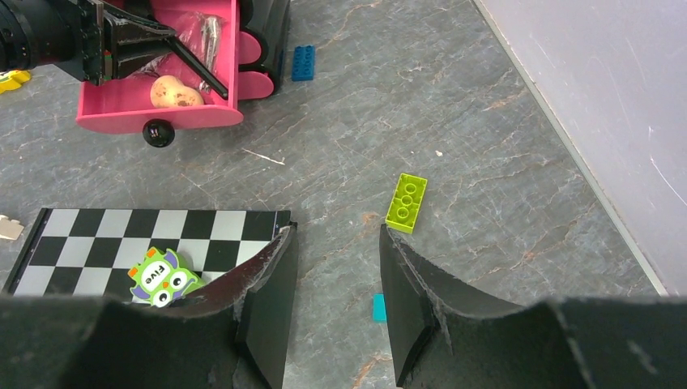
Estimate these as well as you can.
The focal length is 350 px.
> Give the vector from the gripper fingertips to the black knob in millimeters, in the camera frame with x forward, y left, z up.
(208, 187, 83)
